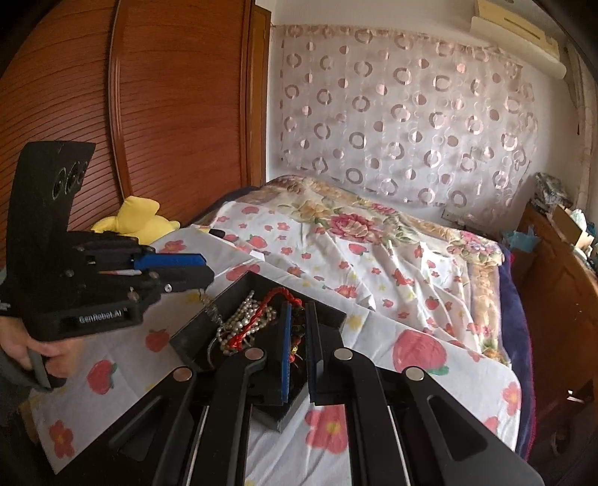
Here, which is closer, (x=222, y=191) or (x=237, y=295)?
(x=237, y=295)

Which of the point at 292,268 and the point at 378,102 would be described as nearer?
the point at 292,268

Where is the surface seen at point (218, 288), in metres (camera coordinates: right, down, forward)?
(-0.115, 0.051, 0.316)

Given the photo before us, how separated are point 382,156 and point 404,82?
671mm

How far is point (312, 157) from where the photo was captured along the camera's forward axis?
197.8 centimetres

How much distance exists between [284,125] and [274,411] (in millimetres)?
2209

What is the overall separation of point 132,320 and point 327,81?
2.06 metres

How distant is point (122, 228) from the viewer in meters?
0.54

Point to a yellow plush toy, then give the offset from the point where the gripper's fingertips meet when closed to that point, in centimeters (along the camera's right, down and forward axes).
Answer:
(138, 221), offset (-47.4, -13.0, 43.2)

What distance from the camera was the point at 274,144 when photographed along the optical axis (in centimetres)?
207.2

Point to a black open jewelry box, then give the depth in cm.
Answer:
(194,333), 20.8 cm

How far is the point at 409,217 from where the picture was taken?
44.16 inches

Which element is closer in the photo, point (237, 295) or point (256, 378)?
point (256, 378)

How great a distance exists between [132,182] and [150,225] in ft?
0.82

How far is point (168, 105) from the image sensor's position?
2.171 feet

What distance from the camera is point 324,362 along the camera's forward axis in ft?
0.26

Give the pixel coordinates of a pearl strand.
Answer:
(239, 318)

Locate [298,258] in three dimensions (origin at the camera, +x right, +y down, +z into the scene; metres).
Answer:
(0.003, 0.023, 0.805)

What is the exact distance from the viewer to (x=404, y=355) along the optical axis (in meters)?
0.23

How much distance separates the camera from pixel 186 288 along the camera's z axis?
0.15m
